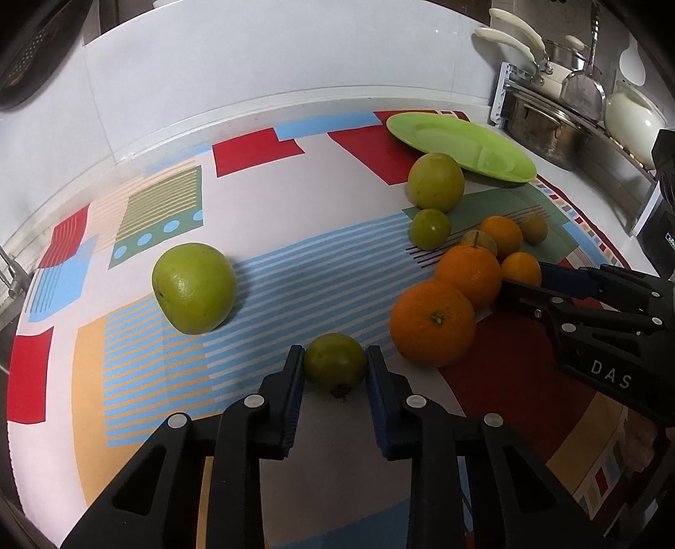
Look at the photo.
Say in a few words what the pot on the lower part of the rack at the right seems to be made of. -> Shiny metal, likely stainless steel
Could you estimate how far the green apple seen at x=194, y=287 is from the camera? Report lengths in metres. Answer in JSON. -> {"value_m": 0.110}
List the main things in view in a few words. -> Green and orange fruits, green plate, patterned tablecloth, black grippers, pots, utensils
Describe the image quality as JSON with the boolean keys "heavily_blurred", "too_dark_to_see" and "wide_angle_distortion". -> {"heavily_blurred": false, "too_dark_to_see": false, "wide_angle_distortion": true}
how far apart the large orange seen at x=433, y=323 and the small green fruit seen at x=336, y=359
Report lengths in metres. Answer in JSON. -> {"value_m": 0.043}
